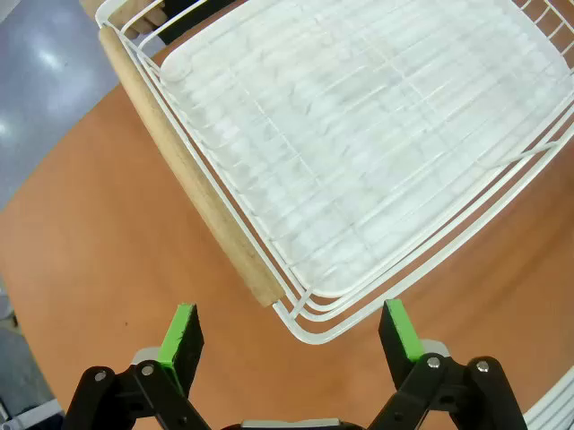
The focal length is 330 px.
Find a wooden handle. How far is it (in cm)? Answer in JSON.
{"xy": [228, 233], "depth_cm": 16.2}
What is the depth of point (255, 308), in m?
0.29
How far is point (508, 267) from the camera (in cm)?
26.8
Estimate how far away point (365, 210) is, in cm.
28.6
